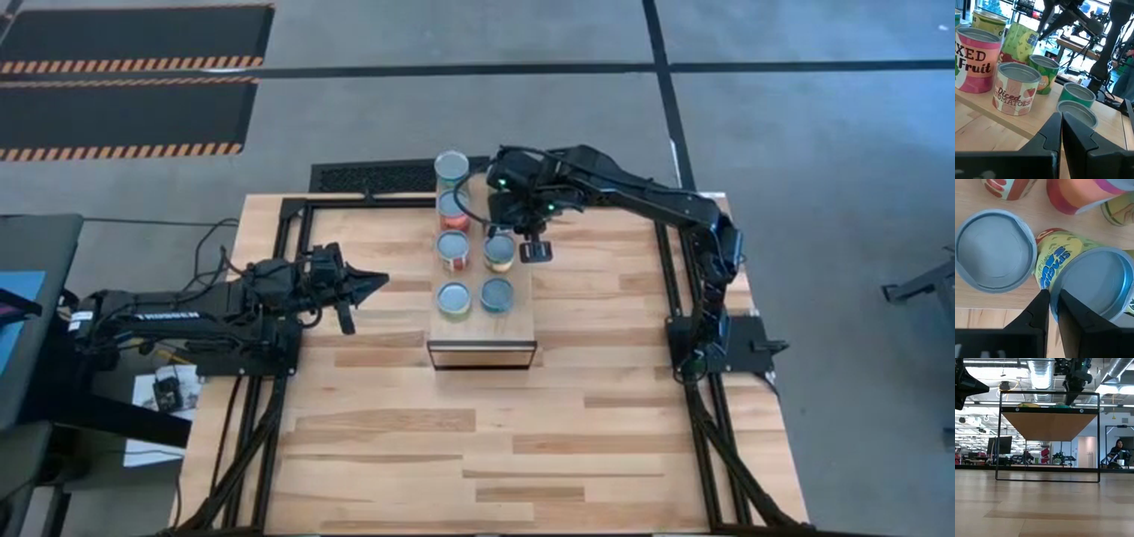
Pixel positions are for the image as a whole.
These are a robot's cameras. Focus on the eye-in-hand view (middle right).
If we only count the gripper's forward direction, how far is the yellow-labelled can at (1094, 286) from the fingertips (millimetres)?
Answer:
Still 14 millimetres.
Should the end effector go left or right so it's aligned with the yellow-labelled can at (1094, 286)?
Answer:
Should be right.
